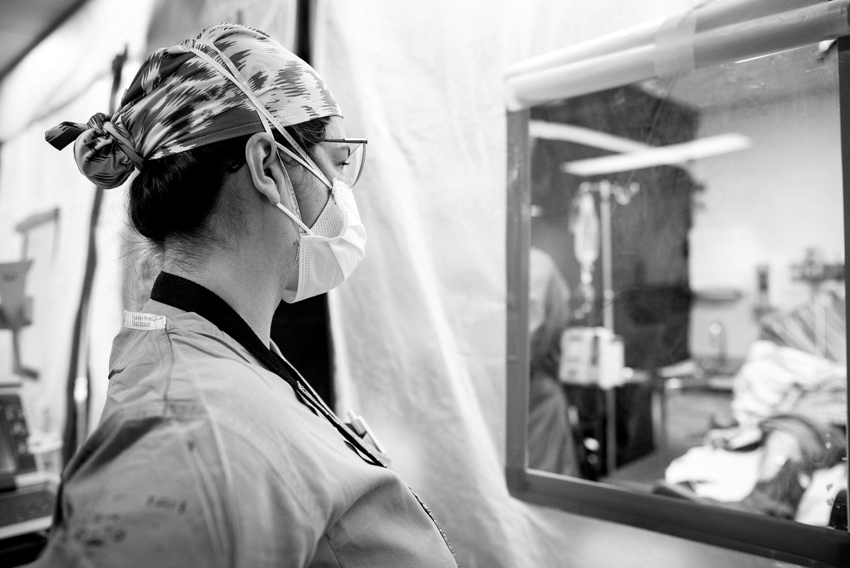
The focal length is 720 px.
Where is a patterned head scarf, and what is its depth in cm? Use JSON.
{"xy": [197, 103], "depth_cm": 67.7}
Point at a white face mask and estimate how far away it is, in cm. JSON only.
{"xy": [326, 245], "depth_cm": 75.9}
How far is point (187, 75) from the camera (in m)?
0.688
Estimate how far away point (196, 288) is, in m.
0.685
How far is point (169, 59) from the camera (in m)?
0.704
